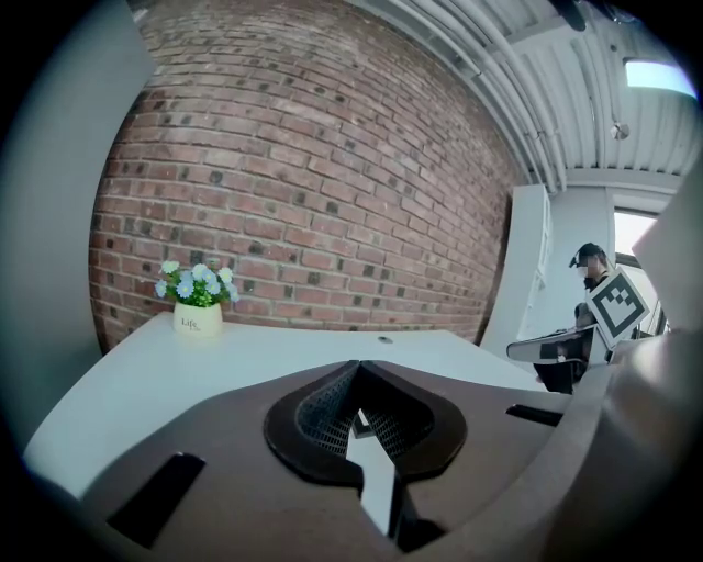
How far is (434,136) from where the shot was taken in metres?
0.604

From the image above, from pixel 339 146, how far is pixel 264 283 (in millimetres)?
505

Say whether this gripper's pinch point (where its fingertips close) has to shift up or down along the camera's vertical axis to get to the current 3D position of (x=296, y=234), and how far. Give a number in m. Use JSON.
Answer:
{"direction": "up", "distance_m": 0.190}

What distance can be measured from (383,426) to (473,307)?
1.245 metres

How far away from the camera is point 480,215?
0.856 m

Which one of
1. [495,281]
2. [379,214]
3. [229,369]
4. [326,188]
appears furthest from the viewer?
[495,281]

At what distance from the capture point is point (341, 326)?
1.973 ft

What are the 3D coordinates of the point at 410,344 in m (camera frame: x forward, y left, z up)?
(0.589, -0.207, -0.244)

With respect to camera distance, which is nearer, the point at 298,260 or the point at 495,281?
the point at 298,260

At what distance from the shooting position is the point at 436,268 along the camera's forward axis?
0.757 meters

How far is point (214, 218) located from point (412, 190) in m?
0.698

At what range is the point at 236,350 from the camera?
0.318 meters

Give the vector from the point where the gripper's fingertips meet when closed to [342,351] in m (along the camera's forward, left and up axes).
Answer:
(0.336, 0.045, -0.150)

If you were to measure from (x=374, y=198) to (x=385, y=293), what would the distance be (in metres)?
0.364

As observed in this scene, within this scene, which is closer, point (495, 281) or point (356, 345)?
point (356, 345)

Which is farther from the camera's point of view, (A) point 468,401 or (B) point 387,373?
(B) point 387,373

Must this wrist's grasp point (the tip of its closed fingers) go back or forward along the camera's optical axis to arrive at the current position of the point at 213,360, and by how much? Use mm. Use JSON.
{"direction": "forward", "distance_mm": 150}

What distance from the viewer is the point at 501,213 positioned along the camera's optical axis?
988 millimetres

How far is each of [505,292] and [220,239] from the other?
1613mm

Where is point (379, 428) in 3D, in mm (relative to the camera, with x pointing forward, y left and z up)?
(79, -14, -89)

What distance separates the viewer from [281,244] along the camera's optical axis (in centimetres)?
46.5

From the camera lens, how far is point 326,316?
569mm

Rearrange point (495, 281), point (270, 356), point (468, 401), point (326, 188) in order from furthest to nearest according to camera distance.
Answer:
1. point (495, 281)
2. point (326, 188)
3. point (270, 356)
4. point (468, 401)

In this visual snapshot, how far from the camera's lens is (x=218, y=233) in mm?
380

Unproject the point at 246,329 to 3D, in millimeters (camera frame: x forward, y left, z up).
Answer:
(415, 309, -143)

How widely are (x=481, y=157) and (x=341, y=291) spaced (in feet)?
4.046

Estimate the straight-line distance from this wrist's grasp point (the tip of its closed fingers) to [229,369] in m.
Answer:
0.318
